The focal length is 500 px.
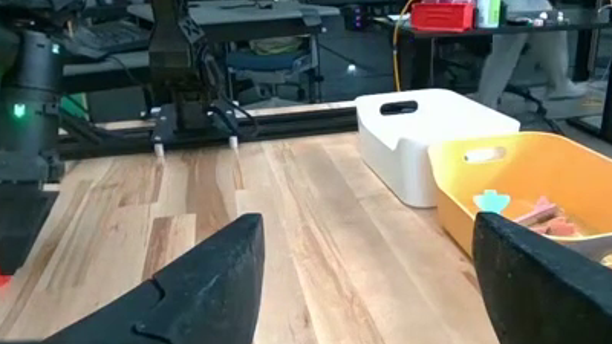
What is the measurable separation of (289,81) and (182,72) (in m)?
3.014

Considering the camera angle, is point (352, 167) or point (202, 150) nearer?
point (352, 167)

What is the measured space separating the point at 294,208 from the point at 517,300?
0.465m

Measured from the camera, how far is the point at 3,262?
41.7 cm

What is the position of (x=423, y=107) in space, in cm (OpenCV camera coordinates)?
(16.4, -9.0, 68.0)

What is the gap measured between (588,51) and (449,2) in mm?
2677

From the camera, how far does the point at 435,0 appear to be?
2394 millimetres

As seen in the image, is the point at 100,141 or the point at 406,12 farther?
the point at 406,12

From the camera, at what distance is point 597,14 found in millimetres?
2541

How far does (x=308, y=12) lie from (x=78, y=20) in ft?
2.729

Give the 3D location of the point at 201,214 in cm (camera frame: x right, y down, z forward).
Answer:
(-11.2, 4.5, 54.4)

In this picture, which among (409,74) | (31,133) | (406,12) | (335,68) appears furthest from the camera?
(335,68)

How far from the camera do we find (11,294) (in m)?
0.425

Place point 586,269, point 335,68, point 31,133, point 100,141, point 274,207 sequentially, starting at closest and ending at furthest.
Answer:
1. point 586,269
2. point 31,133
3. point 274,207
4. point 100,141
5. point 335,68

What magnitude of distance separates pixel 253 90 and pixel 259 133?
2.972 m

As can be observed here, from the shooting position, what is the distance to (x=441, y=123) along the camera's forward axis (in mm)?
653

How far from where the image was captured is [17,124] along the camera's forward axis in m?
0.417

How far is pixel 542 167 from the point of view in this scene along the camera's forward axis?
49.2 cm

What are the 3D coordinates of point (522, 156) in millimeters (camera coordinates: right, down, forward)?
(224, -16, 499)

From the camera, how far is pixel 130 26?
1403 mm

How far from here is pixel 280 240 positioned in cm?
48.6

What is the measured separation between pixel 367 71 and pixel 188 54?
325.5 centimetres

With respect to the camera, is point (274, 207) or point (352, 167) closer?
point (274, 207)
